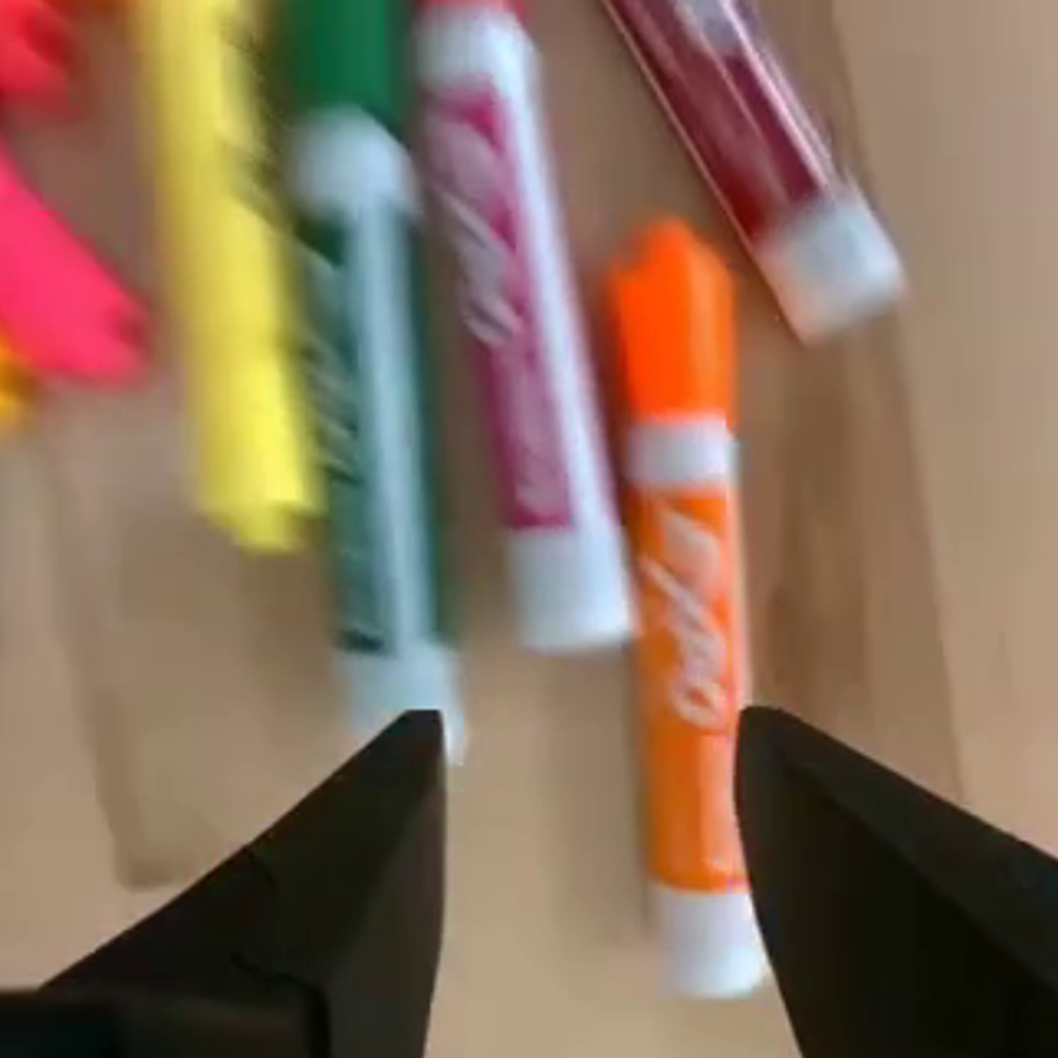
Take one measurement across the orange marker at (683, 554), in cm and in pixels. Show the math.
Physical span ≈ 12.1 cm
Edge pixels: (668, 221), (705, 992)
Span in pixels = √((705 - 668)² + (992 - 221)²) = 772 px
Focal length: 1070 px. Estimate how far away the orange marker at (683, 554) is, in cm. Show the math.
Distance = focal length × physical span / span in pixels = 1070 × 12.1 / 772 = 16.8 cm
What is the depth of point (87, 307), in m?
0.15
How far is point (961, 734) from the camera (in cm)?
18.2
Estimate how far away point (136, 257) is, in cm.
15.8
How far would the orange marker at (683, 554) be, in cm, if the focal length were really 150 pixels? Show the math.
Distance = focal length × physical span / span in pixels = 150 × 12.1 / 772 = 2.4 cm
